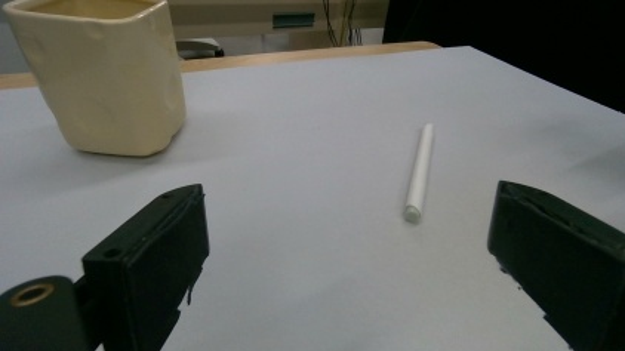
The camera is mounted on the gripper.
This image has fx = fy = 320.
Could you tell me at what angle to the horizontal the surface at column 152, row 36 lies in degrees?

90°

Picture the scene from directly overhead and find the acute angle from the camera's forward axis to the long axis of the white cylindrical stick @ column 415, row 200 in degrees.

16°

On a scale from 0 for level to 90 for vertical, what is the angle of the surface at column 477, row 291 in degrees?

0°

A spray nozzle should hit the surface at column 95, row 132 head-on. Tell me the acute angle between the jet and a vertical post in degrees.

89°

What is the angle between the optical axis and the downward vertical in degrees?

50°

